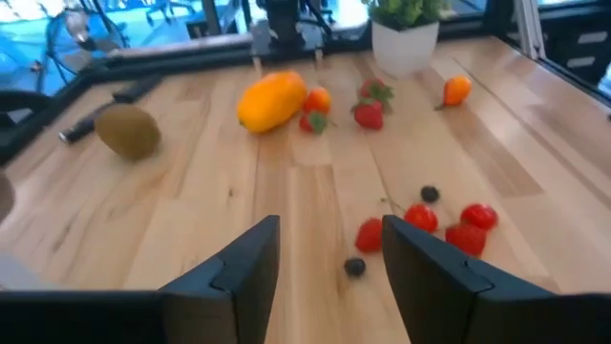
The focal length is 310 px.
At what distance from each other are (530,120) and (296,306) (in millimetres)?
322

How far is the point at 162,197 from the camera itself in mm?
308

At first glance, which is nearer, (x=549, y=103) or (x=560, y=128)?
(x=560, y=128)

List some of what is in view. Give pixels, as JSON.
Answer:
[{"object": "berries", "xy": [420, 225]}]

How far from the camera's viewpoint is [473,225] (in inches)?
8.90

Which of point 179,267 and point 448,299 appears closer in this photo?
point 448,299

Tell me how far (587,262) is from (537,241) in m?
0.029

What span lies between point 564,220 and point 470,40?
404 mm

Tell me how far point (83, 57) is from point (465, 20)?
3284mm

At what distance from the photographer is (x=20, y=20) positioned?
3254 millimetres

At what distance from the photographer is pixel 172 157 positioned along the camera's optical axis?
0.359 m

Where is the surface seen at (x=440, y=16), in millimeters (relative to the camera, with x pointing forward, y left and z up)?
(395, -171, 204)

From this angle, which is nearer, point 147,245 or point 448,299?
point 448,299

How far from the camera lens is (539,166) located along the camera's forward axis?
0.284 meters

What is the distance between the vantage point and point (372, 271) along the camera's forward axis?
0.223 m

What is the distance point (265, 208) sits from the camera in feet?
0.921

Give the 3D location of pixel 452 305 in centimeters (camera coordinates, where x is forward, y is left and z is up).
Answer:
(6.5, -3.0, -2.7)

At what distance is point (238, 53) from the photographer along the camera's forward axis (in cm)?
55.3
